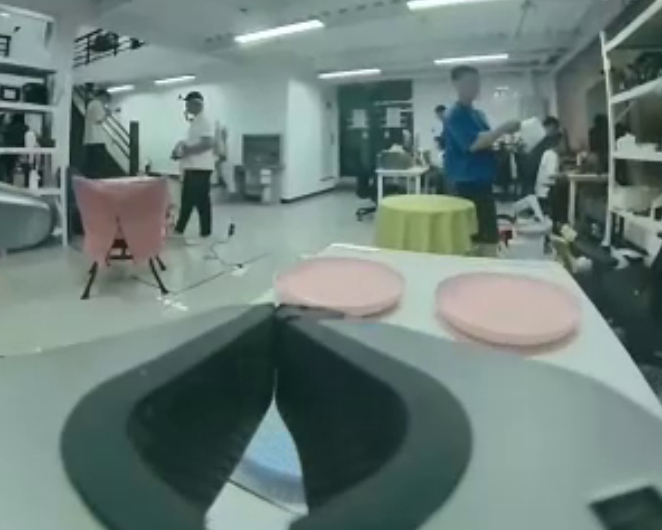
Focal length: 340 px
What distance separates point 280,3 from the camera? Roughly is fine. 323 centimetres
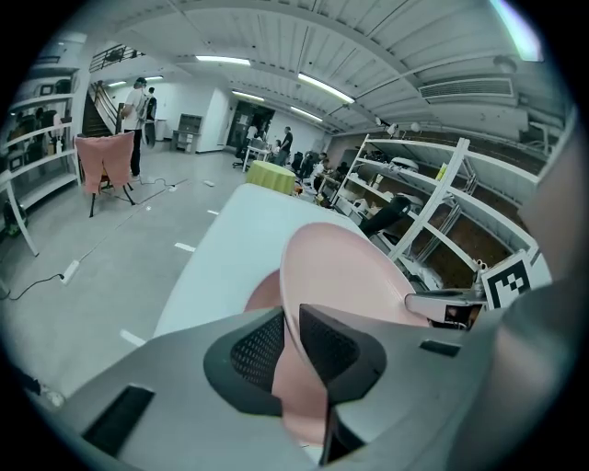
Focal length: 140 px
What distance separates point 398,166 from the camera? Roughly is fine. 156 centimetres
